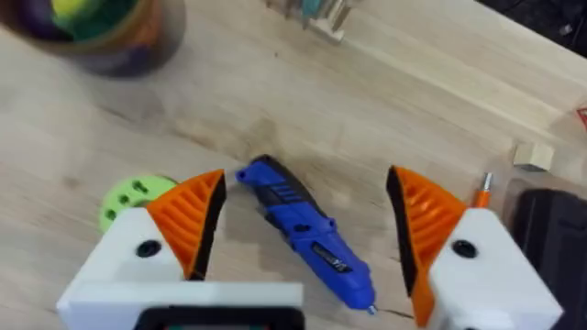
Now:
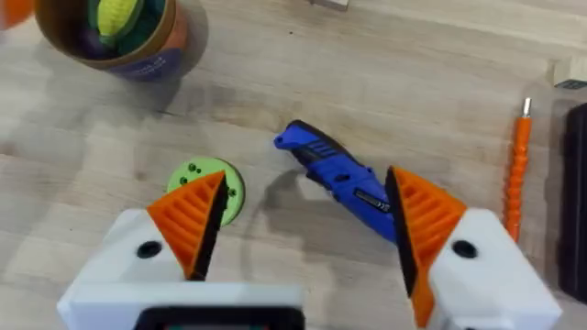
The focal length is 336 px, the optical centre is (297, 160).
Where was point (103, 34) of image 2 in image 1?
[56, 11]
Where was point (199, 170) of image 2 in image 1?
[146, 190]
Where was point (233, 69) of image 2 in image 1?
[205, 81]
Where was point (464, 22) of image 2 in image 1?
[447, 85]
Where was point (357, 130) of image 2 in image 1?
[326, 173]
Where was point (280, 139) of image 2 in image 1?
[243, 174]
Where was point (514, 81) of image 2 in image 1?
[481, 153]
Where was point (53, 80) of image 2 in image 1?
out of view
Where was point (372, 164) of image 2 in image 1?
[336, 215]
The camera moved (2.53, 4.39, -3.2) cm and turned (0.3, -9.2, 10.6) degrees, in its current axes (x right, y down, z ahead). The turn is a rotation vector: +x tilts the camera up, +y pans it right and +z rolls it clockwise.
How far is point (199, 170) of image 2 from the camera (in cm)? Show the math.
In image 1: (146, 190)
Lens distortion: small
Without the rotation = (146, 190) rotated by (-0.3, 9.2, -10.6) degrees = (214, 211)
Disparity in y = 211 - 170 = 41 px
Pixels from centre = 211 - 160 = 51 px
Depth = (focal length * move down - pixels from centre * move ahead) / disparity = (336 * 4.39 - 51 * (-3.2)) / 41 = (1475.04 - (-163.2)) / 41 = 1638.24 / 41 = 40.0 cm
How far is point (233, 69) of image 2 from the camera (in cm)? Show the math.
In image 1: (205, 81)
Lens distortion: small
Without the rotation = (205, 81) rotated by (-0.3, 9.2, -10.6) degrees = (249, 98)
Disparity in y = 98 - 69 = 29 px
Pixels from centre = 98 - 160 = -62 px
Depth = (focal length * move down - pixels from centre * move ahead) / disparity = (336 * 4.39 - (-62) * (-3.2)) / 29 = (1475.04 - 198.4) / 29 = 1276.64 / 29 = 44.0 cm
